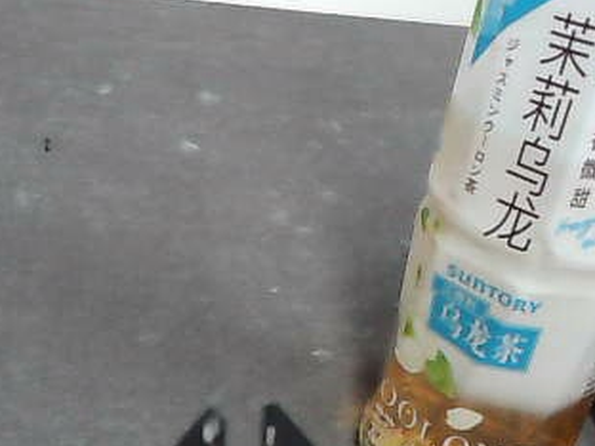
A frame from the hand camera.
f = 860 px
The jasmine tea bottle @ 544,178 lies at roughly 8 inches from the camera.
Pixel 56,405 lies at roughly 12 inches from the camera.
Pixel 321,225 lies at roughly 17 inches from the camera.
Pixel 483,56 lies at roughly 8 inches from the camera.
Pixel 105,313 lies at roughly 13 inches from the camera.
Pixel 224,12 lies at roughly 27 inches from the camera.
